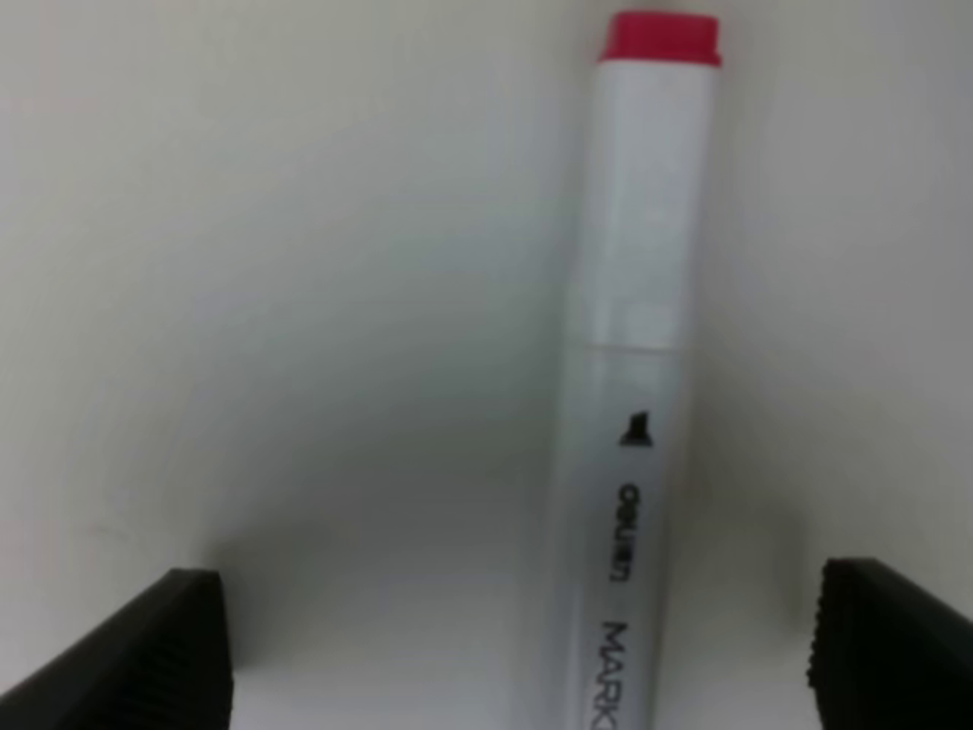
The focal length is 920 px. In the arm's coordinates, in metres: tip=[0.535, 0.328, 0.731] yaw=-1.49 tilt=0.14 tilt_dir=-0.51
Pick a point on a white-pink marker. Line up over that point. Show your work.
White-pink marker: pixel (640, 382)
Where the gripper would land: (519, 596)
Offset right in the picture ≈ 0.013 m
Offset up in the picture ≈ 0.033 m
Picture right, in the arm's axes = (cos(yaw), sin(yaw)) = (cos(-1.49), sin(-1.49)) = (0.081, -0.997)
Picture up, in the arm's axes = (-sin(yaw), cos(yaw)) = (0.997, 0.081)
Move = offset right × picture right + offset up × picture up = 0.013 × (0.081, -0.997) + 0.033 × (0.997, 0.081) = (0.034, -0.010) m
New position = tip + move = (0.535, 0.328) + (0.034, -0.010) = (0.569, 0.318) m
Distance to move = √(0.034² + (-0.010)²) = 0.035 m
Lined up already (within 0.02 m)? 0.035 ≥ 0.02, so no
